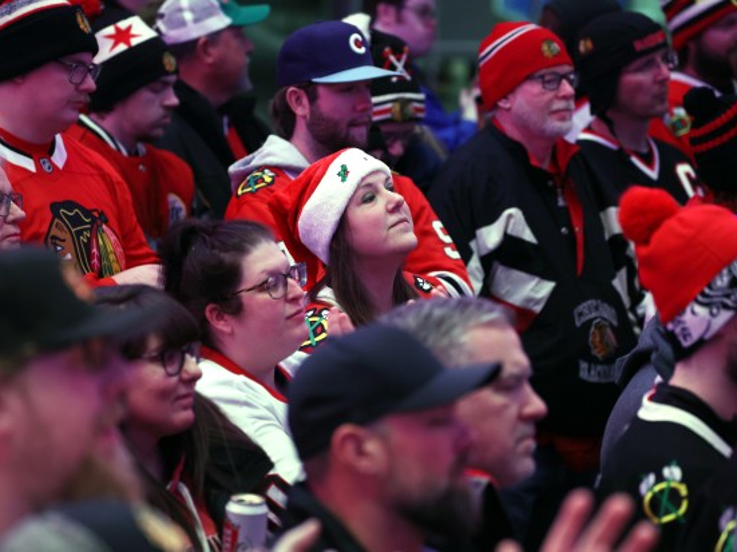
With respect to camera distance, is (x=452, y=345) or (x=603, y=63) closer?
(x=452, y=345)

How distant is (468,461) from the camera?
7559mm

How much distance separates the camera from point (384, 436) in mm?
6930

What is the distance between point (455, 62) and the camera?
2675cm

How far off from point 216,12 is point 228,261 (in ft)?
19.1

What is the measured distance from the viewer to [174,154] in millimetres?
15624

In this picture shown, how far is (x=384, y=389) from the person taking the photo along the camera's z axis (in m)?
6.95

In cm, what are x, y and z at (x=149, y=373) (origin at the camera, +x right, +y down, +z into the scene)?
(-63, 28, 912)

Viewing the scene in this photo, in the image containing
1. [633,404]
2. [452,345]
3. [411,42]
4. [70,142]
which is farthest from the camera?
[411,42]

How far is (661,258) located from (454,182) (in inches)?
217

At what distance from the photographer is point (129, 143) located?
14.6m

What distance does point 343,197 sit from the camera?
464 inches

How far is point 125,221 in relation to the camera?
12.6 m

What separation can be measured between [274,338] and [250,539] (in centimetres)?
222

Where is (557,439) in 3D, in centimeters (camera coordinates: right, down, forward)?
(84, 72, 1413)

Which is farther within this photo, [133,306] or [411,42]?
[411,42]

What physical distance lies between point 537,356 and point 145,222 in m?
1.98

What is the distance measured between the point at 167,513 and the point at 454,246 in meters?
4.86

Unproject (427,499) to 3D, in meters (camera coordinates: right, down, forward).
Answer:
(0.13, 0.48, 6.88)

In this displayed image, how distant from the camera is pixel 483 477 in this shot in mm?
8297

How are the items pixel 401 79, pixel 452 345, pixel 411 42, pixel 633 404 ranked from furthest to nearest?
pixel 411 42, pixel 401 79, pixel 633 404, pixel 452 345

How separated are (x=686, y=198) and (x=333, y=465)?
9.29 metres

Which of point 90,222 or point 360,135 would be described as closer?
point 90,222
